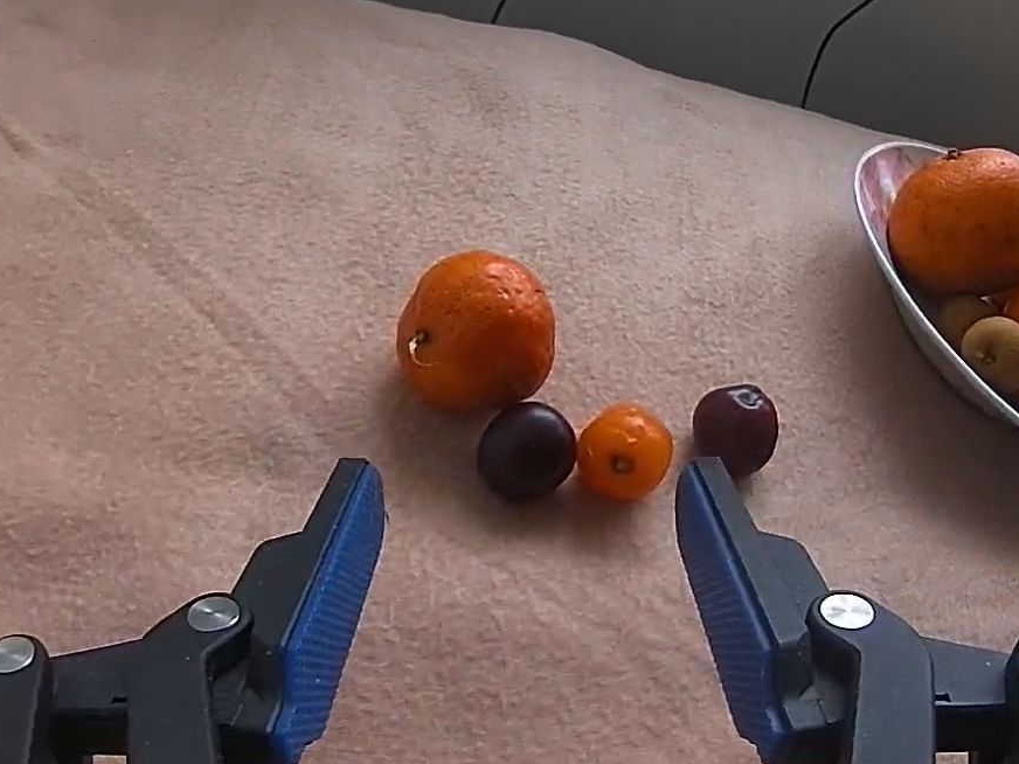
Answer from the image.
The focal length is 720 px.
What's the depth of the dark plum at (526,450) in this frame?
around 0.161 meters
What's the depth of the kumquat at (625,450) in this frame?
around 0.162 meters
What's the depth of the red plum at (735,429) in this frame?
around 0.182 meters
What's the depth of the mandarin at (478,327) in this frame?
around 0.164 meters
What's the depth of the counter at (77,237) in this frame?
around 0.183 meters
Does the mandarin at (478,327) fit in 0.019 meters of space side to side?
no
